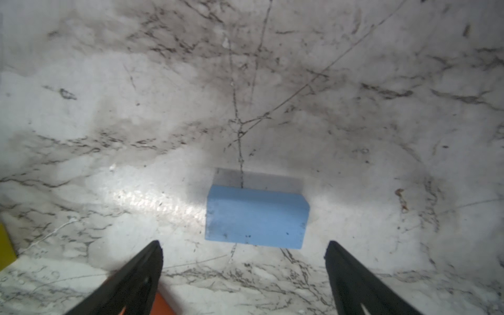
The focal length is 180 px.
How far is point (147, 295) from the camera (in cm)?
8.2
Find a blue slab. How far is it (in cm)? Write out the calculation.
Position in the image: (252, 217)
Opposite edges: (206, 212), (306, 222)
Size in the image = sqrt((306 - 206)^2 + (222 - 212)^2) = 100 px
Physical size ≈ 5.9 cm
Depth = focal length * physical size / size in the image = 180 * 5.9 / 100 = 10.6 cm
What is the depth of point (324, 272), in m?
0.132
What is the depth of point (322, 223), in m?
0.121
